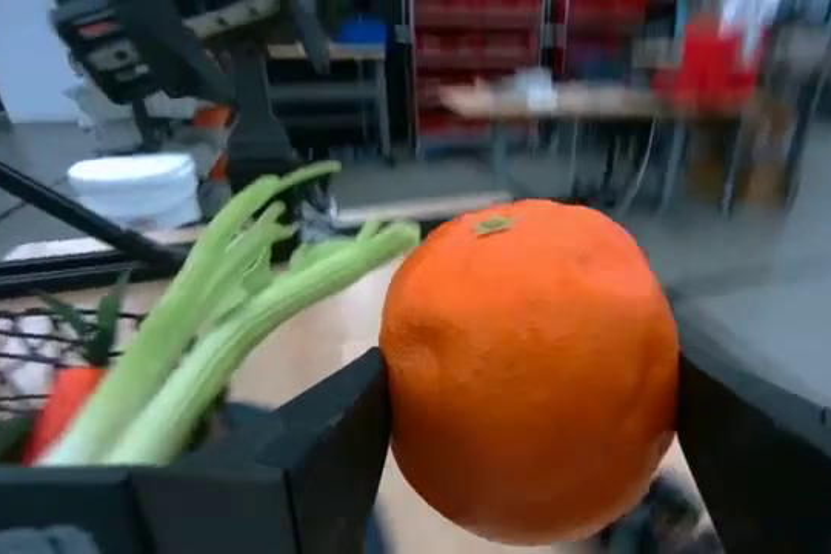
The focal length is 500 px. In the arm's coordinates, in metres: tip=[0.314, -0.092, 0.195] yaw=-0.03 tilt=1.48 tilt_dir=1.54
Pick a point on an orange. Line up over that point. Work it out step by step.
Orange: at (533, 362)
Going straight down, the gripper lands at: (525, 362)
Error right in the image ≈ -0.001 m
Error up in the image ≈ -0.023 m
Image right, in the arm's axes = (cos(yaw), sin(yaw)) = (cos(-0.03), sin(-0.03)) = (1.000, -0.030)
Image up, in the arm's axes = (-sin(yaw), cos(yaw)) = (0.030, 1.000)
Move = error right · image right + error up · image up = -0.001 · (1.000, -0.030) + (-0.023) · (0.030, 1.000) = (-0.002, -0.023) m
New position = tip + move = (0.314, -0.092) + (-0.002, -0.023) = (0.312, -0.115) m
Length of the move = √((-0.002)² + (-0.023)²) = 0.023 m
Lined up to begin with (within 0.02 m)? 0.023 ≥ 0.02, so no
